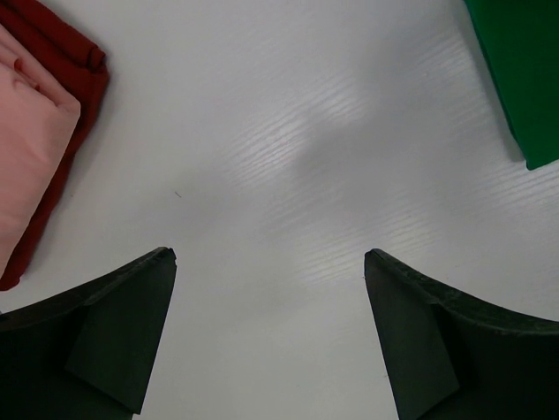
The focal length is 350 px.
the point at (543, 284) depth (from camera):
23.3 centimetres
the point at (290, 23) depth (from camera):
22.4 centimetres
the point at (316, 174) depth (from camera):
24.9 centimetres
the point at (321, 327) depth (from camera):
28.7 centimetres
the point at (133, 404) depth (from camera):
10.9 centimetres
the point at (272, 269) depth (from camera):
28.1 centimetres
